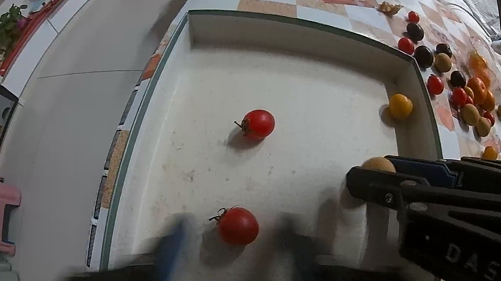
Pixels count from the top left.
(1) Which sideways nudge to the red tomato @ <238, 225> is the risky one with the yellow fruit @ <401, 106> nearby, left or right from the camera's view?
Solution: right
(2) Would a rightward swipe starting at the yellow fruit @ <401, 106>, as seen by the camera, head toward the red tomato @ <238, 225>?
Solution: no
